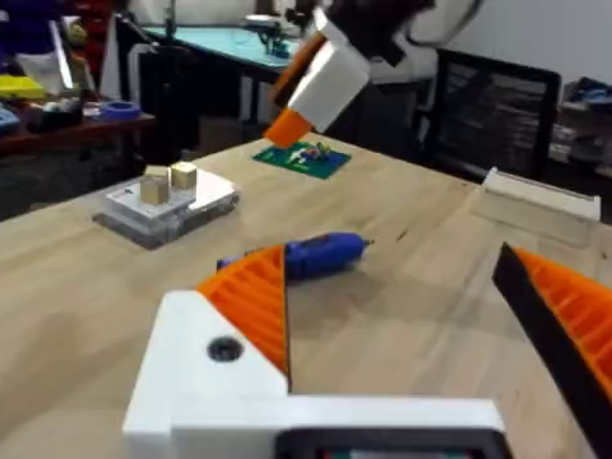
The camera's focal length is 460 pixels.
What's the depth of the surface at (262,156) in this frame? A rough figure will do.
Roughly 0.92 m from the viewpoint.

From the camera, how far is the surface at (455,142)? A rough figure will do.
The depth is 1.75 m.

Depth reading at the surface at (524,69)? A rough figure will do.
1.56 m.

how far away is the surface at (399,315) from the surface at (524,69)
A rough figure will do.
Looks like 1.35 m.

Say the depth of the surface at (120,388). A rough figure will do.
Roughly 0.39 m.

How far back from the lens is the surface at (450,193)? A rough figure will do.
The surface at (450,193) sits about 0.88 m away.

